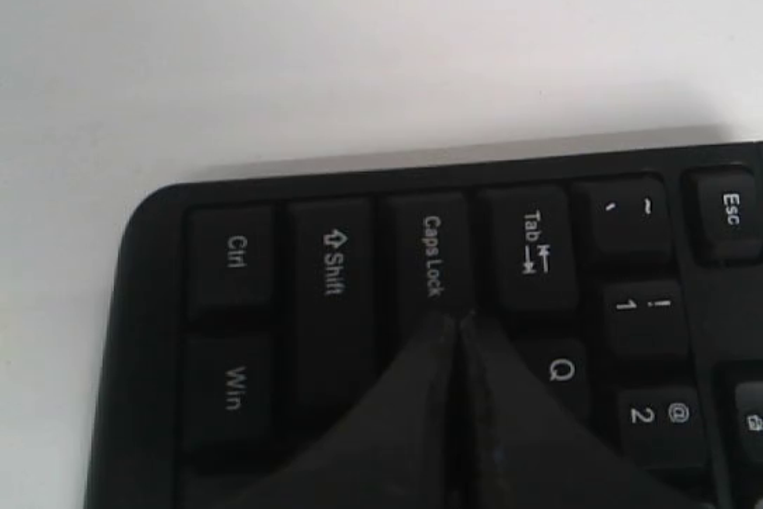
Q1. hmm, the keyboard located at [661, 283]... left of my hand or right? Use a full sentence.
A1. For alignment with the keyboard located at [661, 283], the direction of travel is right.

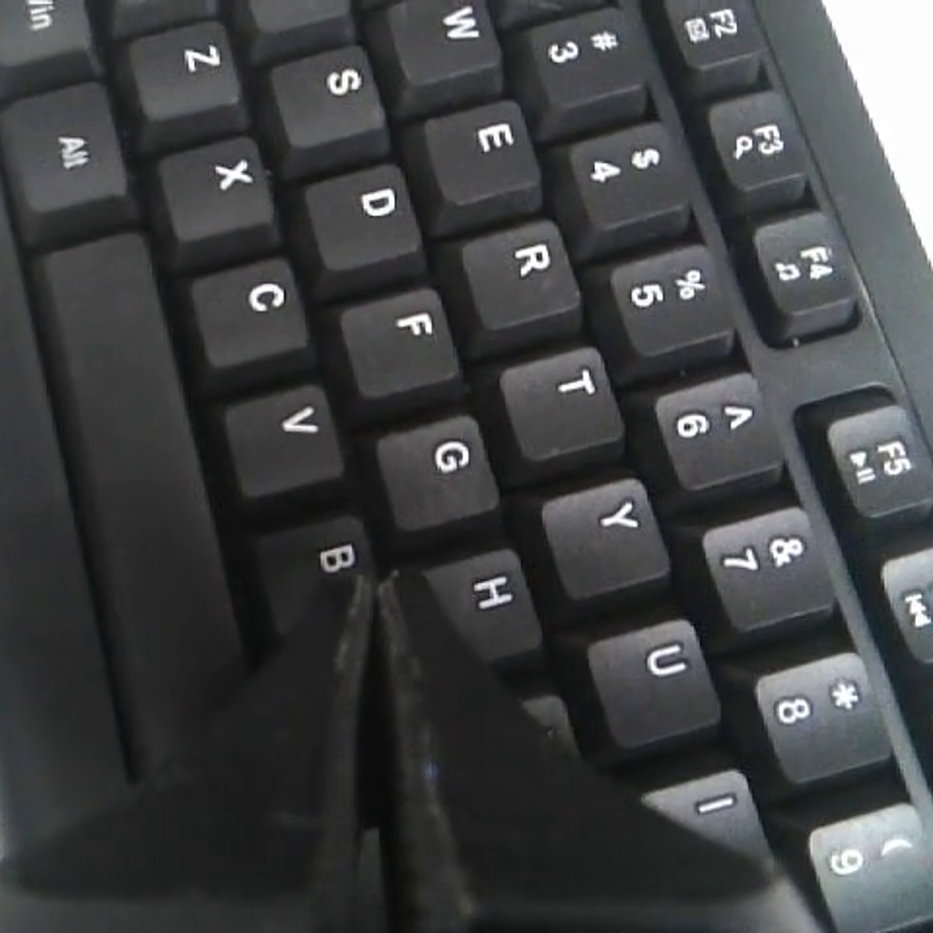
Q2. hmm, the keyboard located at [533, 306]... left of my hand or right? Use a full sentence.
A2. For alignment with the keyboard located at [533, 306], the direction of travel is right.

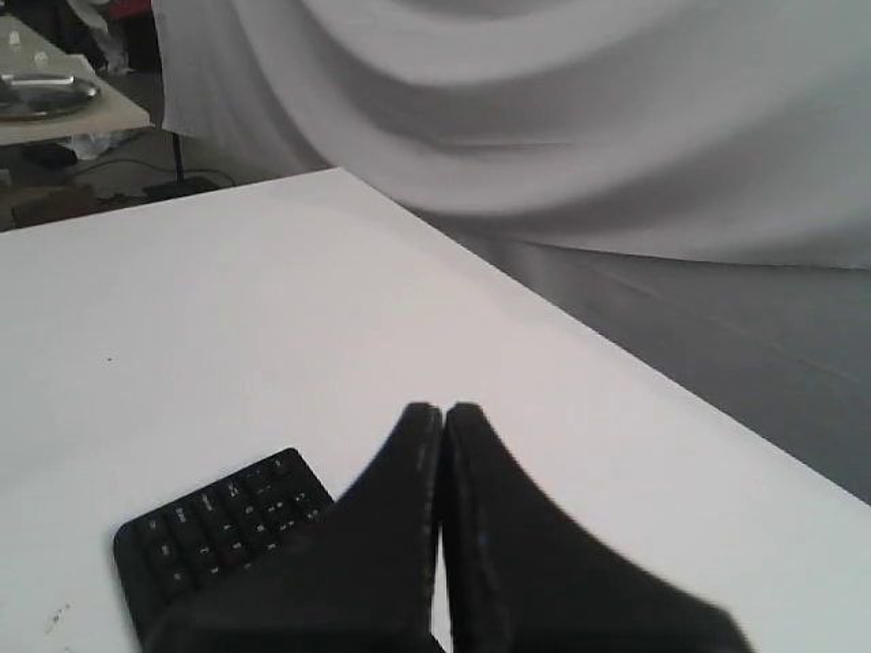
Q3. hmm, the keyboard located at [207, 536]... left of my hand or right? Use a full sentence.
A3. For alignment with the keyboard located at [207, 536], the direction of travel is left.

